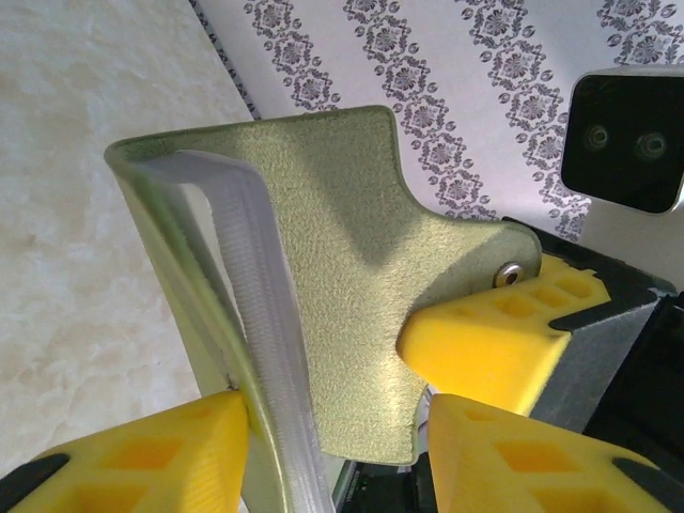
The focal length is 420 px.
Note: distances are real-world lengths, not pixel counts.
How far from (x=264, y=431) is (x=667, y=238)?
0.143 m

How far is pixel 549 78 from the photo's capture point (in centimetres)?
54.3

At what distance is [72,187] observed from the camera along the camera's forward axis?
1.081ft

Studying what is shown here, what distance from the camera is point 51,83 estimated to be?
348 millimetres

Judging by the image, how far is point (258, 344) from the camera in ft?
0.243

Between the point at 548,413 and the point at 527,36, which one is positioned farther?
the point at 527,36

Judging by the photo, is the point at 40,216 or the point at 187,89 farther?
the point at 187,89

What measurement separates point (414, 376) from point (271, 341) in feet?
0.198

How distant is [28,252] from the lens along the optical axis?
284mm

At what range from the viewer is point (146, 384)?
0.322 meters

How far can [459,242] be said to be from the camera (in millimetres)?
109

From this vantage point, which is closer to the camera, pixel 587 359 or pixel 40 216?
pixel 587 359

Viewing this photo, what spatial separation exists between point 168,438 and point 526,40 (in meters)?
0.625

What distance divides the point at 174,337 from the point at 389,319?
29.4cm

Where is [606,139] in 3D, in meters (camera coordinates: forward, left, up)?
(0.138, -0.090, 0.040)

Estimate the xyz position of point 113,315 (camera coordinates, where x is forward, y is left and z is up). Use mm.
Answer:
(320, 169, -43)

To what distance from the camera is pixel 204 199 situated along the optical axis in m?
0.066

